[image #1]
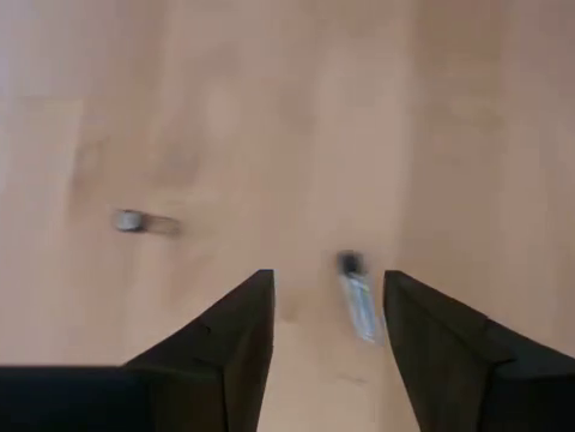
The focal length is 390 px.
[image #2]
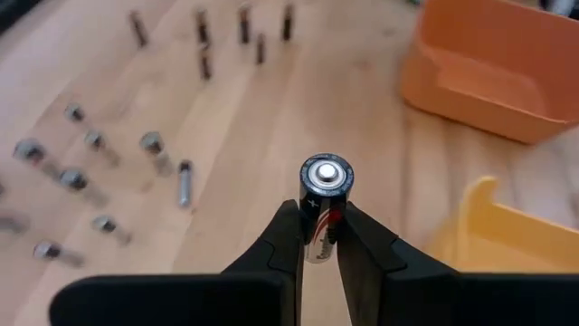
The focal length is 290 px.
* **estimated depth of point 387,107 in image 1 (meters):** 0.20
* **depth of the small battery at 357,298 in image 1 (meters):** 0.18
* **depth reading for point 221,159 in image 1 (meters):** 0.21
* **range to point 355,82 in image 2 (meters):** 0.36
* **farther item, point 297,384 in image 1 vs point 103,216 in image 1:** point 103,216 in image 1
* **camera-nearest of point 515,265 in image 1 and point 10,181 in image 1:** point 515,265 in image 1
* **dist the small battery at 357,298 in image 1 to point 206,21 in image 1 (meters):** 0.18
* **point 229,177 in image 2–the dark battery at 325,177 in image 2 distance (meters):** 0.21
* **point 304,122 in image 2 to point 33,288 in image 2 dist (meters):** 0.27
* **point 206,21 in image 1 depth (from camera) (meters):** 0.23
